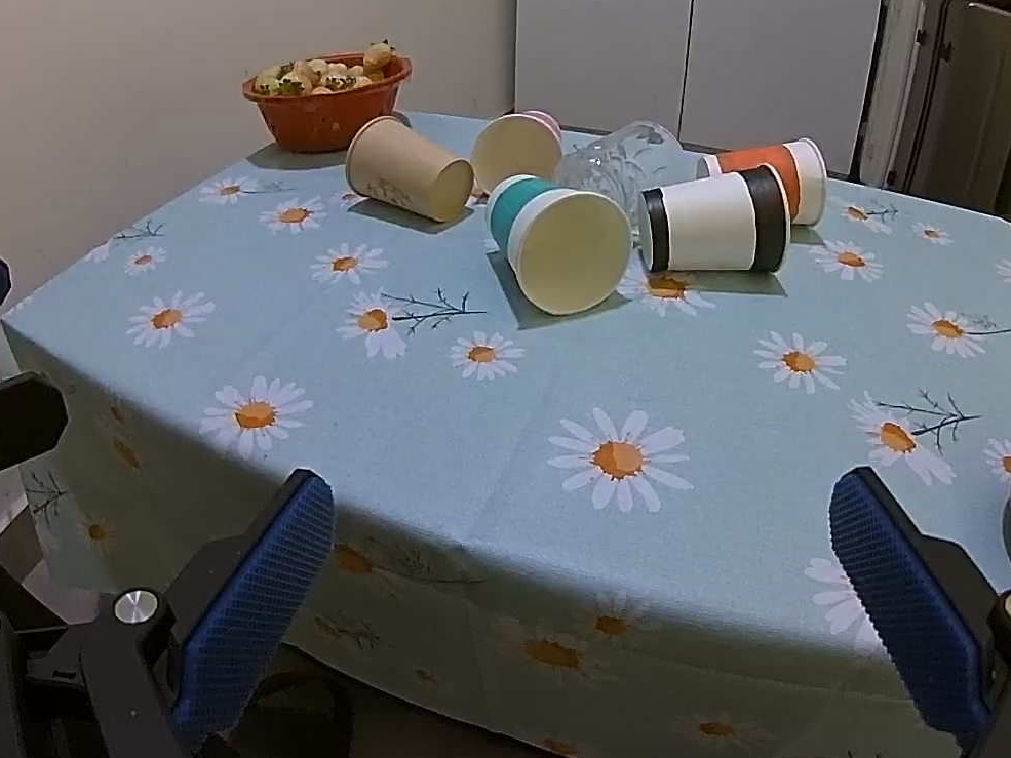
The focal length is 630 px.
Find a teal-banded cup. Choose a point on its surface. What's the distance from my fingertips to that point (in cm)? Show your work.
Where the fingertips would meet: at (582, 479), depth ≈ 12.9 cm
Teal-banded cup: at (565, 241), depth ≈ 36.1 cm
Ahead = object depth − fingertip depth = 36.1 − 12.9 = 23.2 cm
Right of the fingertips ≈ -0.8 cm
Down from the fingertips ≈ -7.3 cm
Straight-line distance = √(ahead² + right² + down²) = √(23.2² + (-0.8)² + (-7.3)²) = 24.3 cm
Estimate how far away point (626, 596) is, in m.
0.227
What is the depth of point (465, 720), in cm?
36.8
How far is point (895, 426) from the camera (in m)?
0.306
